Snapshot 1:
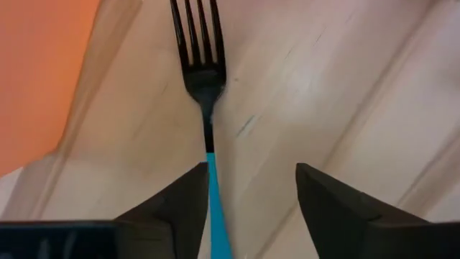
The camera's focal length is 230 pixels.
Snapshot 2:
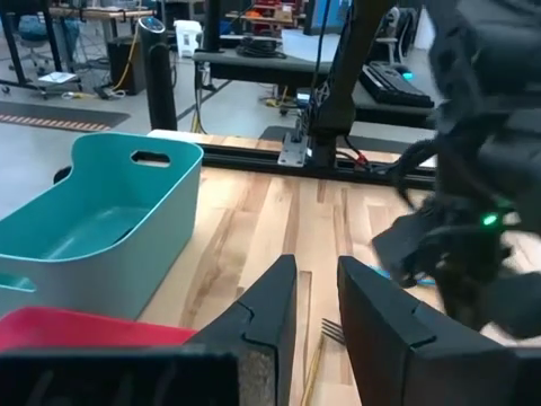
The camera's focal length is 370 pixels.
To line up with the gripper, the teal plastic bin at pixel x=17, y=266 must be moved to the right in this image.
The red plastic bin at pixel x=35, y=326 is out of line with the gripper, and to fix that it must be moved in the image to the right.
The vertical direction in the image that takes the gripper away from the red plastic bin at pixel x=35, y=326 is up.
